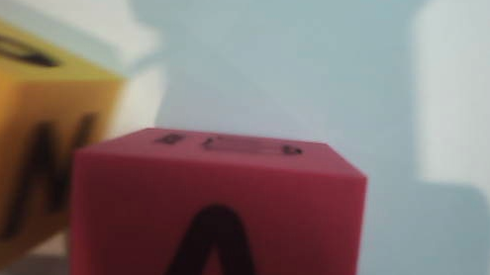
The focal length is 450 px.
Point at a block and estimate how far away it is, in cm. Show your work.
Pixel: (215, 241)
Edge pixels: (71, 251), (356, 254)
Span in the image = √((356 − 71)² + (254 − 251)²) = 285 px
True span ≈ 5.0 cm
Depth = focal length × true span ÷ span in the image = 450 × 5.0 ÷ 285 = 7.9 cm
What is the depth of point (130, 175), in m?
0.08
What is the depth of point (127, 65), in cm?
12.5
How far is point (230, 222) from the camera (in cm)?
7.8
